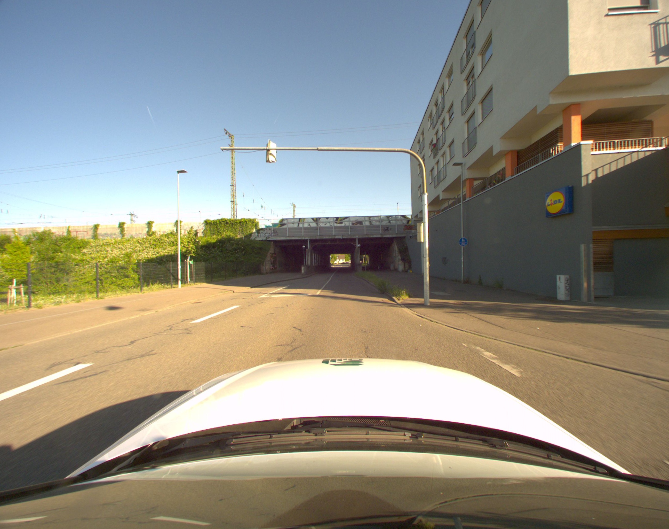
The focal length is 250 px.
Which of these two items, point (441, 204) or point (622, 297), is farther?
point (441, 204)

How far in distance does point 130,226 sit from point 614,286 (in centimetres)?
5676

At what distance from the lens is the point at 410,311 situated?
8.53m

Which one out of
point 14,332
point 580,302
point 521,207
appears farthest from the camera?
point 521,207

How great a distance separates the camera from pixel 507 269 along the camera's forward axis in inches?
514

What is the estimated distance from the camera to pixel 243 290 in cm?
1789

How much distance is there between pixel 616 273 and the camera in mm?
9692

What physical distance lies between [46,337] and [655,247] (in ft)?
64.9

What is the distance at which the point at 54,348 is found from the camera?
5327 millimetres

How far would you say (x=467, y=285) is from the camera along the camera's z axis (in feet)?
50.1

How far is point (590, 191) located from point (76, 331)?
16.9 meters

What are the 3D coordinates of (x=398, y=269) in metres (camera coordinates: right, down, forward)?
(8.69, 0.87, 36.64)

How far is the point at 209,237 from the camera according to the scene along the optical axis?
4091 centimetres

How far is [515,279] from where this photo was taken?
40.6 ft

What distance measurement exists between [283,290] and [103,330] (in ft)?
30.5

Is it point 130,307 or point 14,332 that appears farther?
point 130,307

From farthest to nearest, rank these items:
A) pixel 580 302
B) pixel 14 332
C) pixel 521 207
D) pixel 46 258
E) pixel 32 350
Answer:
pixel 46 258, pixel 521 207, pixel 580 302, pixel 14 332, pixel 32 350

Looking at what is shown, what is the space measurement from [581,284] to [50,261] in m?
46.9

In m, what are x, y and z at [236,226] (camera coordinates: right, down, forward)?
(-16.73, -5.90, 40.67)

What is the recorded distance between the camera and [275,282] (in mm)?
24557

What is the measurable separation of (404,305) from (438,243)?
47.8ft

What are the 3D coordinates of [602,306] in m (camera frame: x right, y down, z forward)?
(8.24, 1.33, 7.83)

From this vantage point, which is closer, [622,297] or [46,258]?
[622,297]
